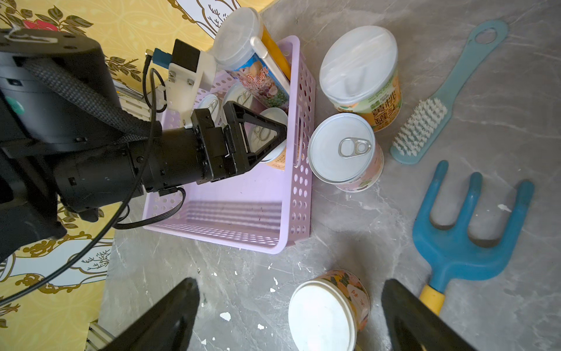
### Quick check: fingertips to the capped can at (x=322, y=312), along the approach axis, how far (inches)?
1.9 inches.

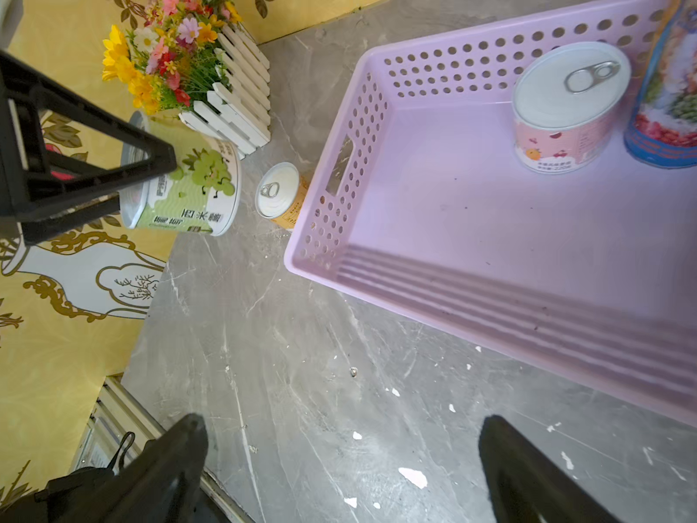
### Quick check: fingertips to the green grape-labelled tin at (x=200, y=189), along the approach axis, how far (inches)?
5.8 inches.

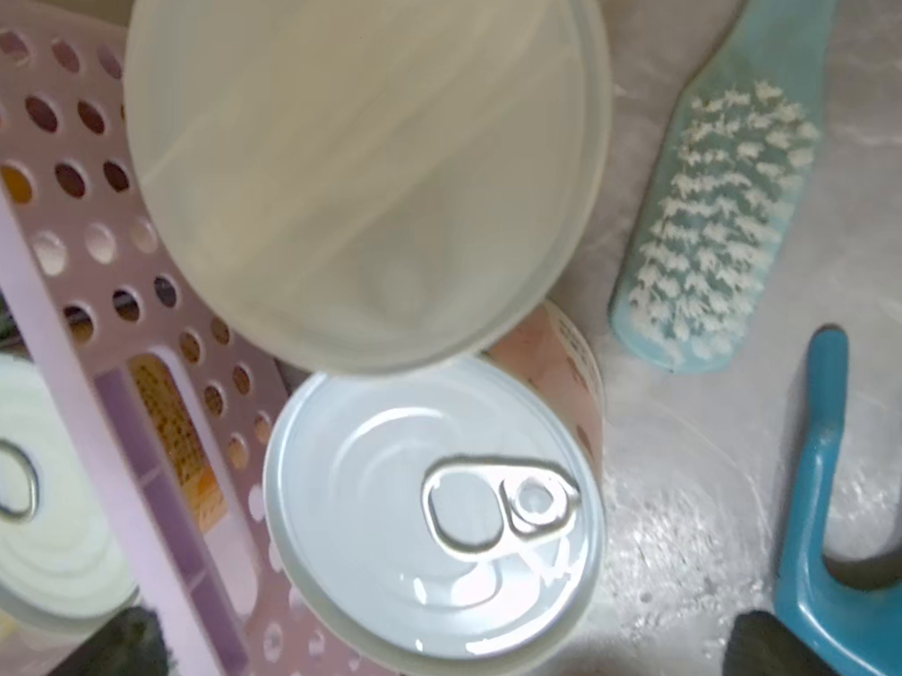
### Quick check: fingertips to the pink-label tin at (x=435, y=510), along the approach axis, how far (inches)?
1.5 inches.

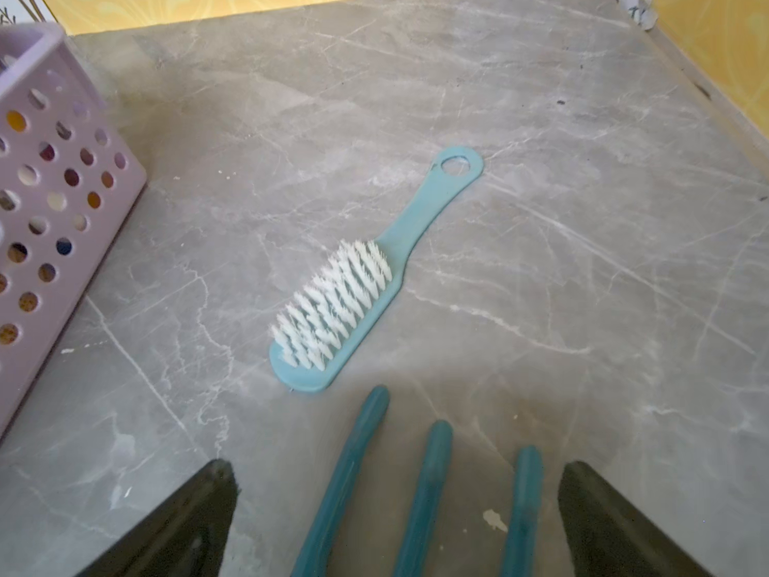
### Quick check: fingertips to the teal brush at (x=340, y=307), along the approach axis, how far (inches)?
2.9 inches.

